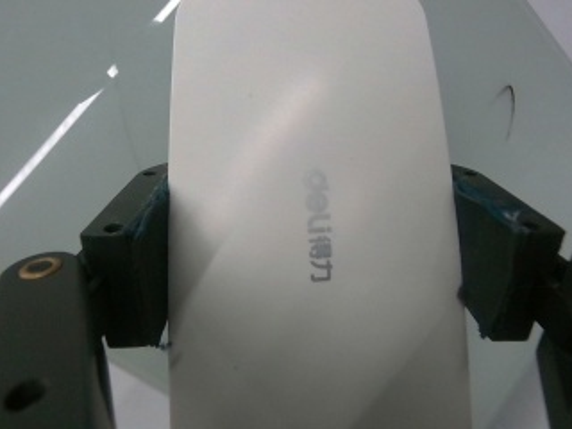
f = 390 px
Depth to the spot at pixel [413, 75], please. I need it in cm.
approx. 9.6 cm
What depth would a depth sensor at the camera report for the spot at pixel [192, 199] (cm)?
approx. 9.4 cm
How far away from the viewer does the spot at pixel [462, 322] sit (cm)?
approx. 9.3 cm
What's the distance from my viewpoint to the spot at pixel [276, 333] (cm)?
approx. 9.1 cm
